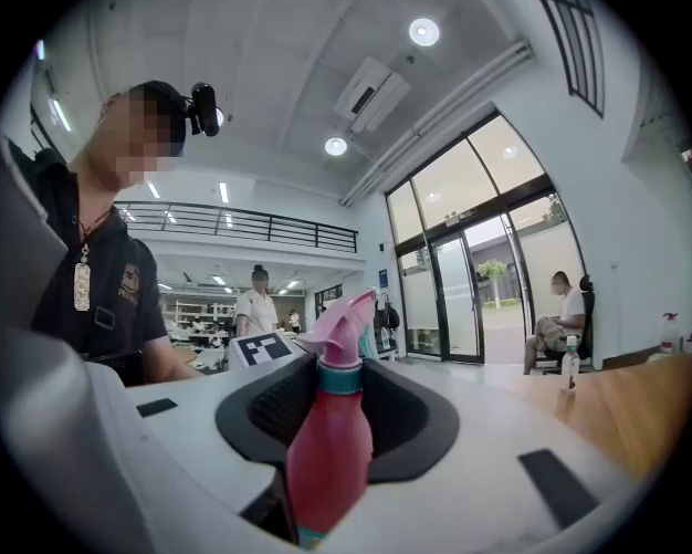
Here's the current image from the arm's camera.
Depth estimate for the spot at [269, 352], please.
Somewhere near 0.6 feet.
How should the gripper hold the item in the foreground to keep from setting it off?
Grip the body, away from the trigger.
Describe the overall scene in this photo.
A fisheye view shows a bright, high-ceilinged indoor space with a balcony railing and large glass doors. A pink and red bottle with a trigger top is held between black gripper fingers in the foreground. A person in a dark shirt leans in on the left, while others stand or sit farther back.
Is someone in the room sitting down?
Yes, on the right.
